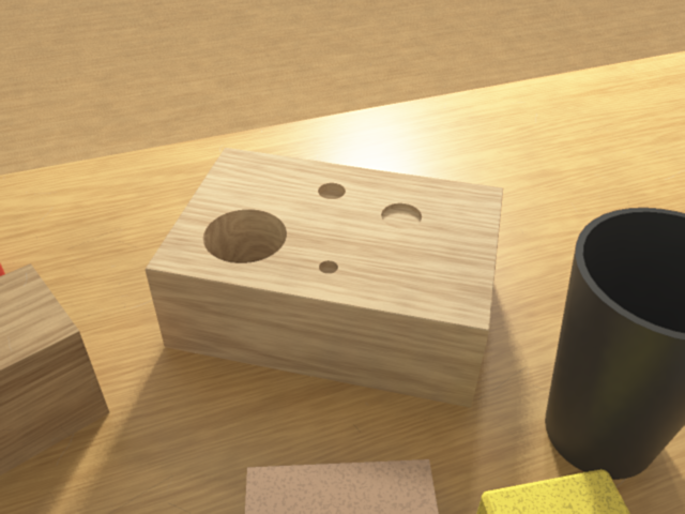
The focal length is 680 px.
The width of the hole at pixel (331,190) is 0.6 inches.
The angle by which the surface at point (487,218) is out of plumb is 90°.
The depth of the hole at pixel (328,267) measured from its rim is 0.2 inches.
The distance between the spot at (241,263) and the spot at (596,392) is 6.8 inches.
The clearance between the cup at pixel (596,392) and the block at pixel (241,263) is 1.2 inches.
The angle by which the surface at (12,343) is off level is 0°.
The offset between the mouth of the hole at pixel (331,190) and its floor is 0.2 inches.
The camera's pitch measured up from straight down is 48°.
